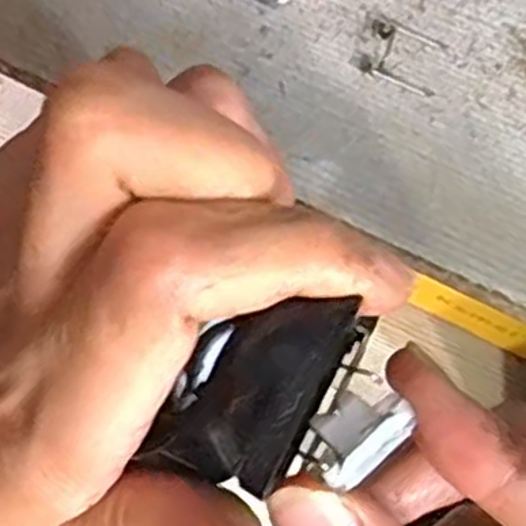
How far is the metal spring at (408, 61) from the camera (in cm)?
25.2
